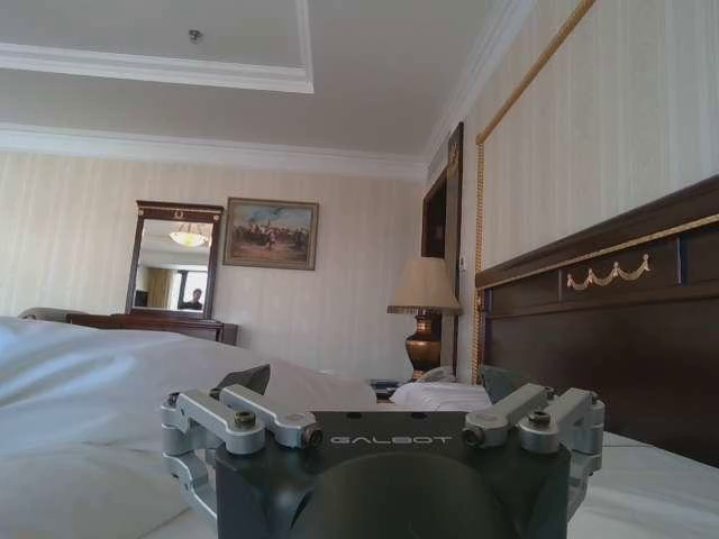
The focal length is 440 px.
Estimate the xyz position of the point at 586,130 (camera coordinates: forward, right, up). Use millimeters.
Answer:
(1362, 726, 444)

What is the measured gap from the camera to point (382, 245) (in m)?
3.903

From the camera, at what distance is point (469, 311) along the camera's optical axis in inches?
94.77

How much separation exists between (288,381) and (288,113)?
2.846m

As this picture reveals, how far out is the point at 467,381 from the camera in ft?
7.625

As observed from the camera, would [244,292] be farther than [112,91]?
Yes

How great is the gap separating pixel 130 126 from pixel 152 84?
0.824 m

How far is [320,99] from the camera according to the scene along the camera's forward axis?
312.8 cm

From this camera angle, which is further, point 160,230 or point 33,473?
point 160,230

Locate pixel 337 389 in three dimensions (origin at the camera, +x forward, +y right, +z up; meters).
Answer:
(1.129, -0.043, -0.299)

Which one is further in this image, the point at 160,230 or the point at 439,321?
the point at 160,230

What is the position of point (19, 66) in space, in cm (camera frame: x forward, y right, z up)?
(291.3, -223.4, 137.8)

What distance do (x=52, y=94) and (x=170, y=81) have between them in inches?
41.05

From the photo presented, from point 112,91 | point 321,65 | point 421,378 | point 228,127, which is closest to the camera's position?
point 421,378

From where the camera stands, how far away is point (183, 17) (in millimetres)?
2518

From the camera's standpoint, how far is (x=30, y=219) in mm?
3782

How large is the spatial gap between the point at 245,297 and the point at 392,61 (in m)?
2.206

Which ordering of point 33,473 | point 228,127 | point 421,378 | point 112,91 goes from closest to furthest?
point 33,473 < point 421,378 < point 112,91 < point 228,127

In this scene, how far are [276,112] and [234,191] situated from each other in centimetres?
88.7

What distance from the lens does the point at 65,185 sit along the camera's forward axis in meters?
3.838

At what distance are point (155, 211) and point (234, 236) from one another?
700 millimetres

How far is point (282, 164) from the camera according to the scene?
155.79 inches

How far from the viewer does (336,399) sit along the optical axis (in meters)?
1.107
